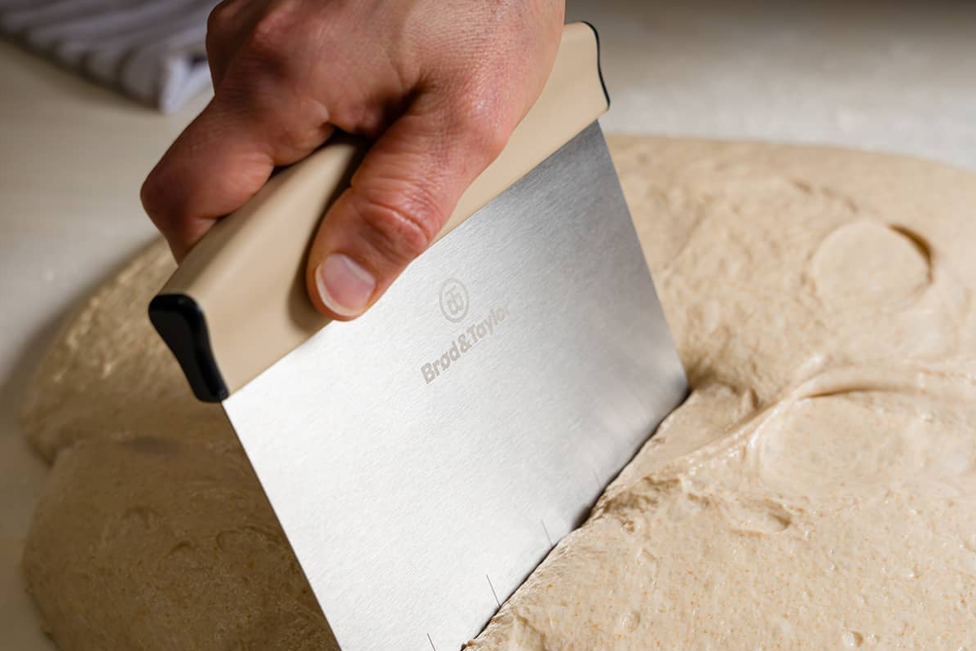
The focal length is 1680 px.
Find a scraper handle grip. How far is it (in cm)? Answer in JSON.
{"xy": [285, 218], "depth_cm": 41.2}
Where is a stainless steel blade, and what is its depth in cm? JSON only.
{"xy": [465, 422], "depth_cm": 47.4}
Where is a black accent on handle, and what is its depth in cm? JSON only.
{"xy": [188, 343], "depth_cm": 39.4}
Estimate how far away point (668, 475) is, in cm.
51.2
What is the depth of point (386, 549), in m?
0.453
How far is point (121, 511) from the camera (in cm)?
53.5
